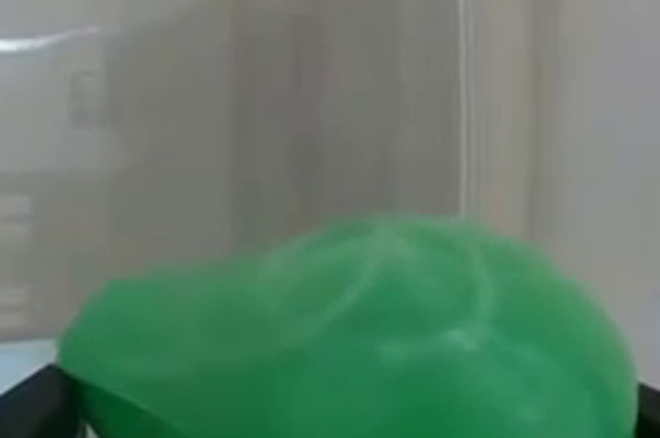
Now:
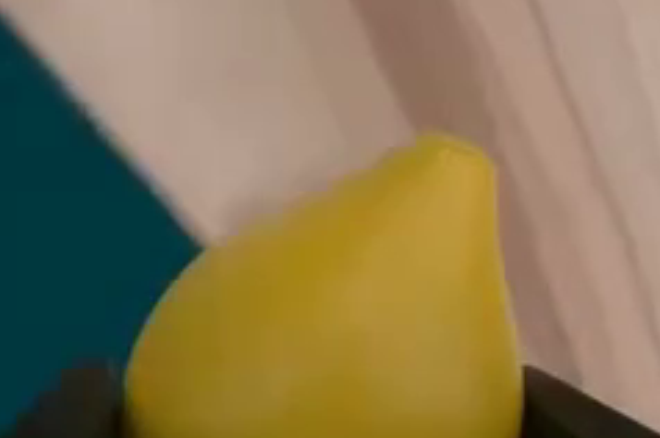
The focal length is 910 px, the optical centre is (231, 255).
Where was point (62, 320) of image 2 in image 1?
out of view
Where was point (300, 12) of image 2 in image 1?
out of view
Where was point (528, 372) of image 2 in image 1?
on the gripper
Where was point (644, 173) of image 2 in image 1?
out of view
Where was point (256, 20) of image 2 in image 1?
out of view
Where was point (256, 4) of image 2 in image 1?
out of view
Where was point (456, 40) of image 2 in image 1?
out of view
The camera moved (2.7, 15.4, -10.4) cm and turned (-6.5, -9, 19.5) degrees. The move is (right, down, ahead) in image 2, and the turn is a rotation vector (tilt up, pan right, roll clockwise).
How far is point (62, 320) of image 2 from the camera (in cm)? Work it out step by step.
In image 1: out of view, so can't triangulate
Depth by eye ≈ 30.6 cm
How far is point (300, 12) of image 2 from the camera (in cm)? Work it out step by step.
In image 1: out of view, so can't triangulate
Depth by eye ≈ 27.7 cm
